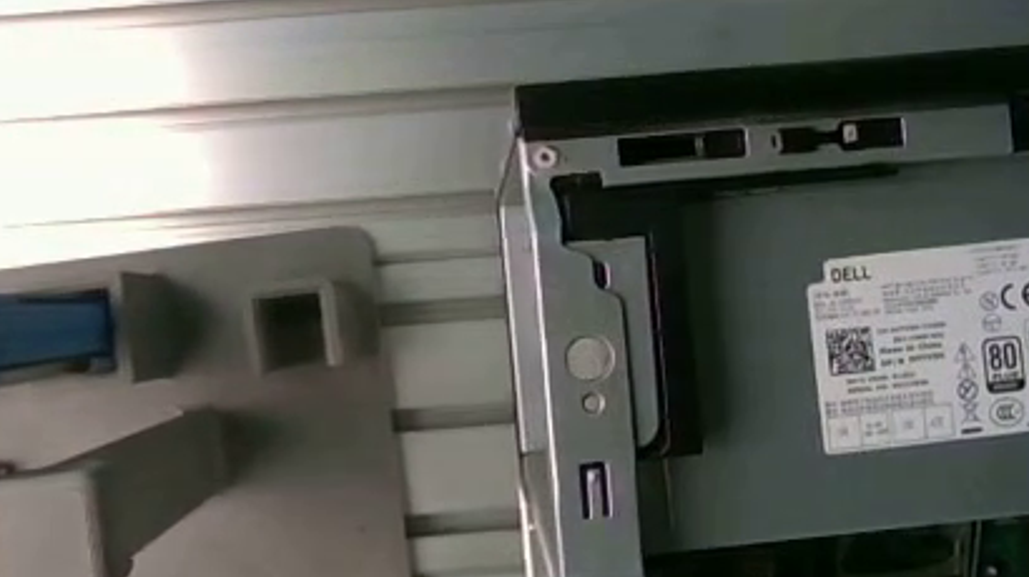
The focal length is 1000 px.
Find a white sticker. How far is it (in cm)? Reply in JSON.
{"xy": [952, 344], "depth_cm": 21.9}
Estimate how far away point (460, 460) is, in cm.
37.5
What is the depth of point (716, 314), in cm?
21.7
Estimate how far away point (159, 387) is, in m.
0.366
